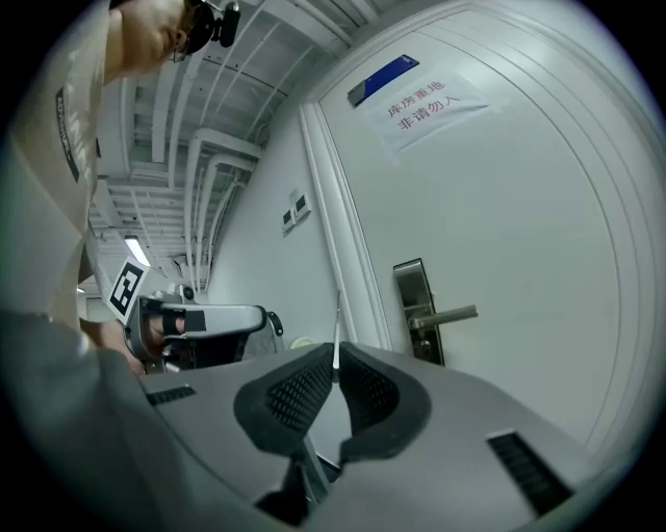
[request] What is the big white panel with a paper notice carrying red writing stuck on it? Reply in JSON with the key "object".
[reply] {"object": "door"}
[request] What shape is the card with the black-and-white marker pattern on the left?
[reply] Square
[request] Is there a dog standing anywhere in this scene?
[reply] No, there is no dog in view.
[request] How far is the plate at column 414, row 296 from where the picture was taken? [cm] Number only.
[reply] 33.1
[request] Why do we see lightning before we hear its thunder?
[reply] Light travels through air much faster than sound does.
